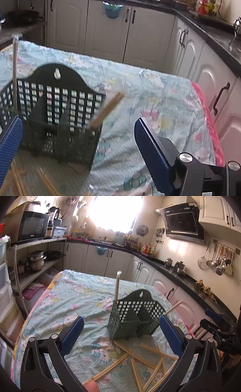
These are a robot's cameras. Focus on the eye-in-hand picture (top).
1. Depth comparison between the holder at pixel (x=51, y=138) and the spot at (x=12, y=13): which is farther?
spot at (x=12, y=13)
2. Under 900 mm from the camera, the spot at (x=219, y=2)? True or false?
False.
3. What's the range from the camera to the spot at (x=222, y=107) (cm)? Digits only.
57.3
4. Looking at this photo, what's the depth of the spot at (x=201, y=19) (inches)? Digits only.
42.1
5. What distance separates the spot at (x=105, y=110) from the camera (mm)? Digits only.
236
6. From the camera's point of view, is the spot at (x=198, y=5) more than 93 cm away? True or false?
True.
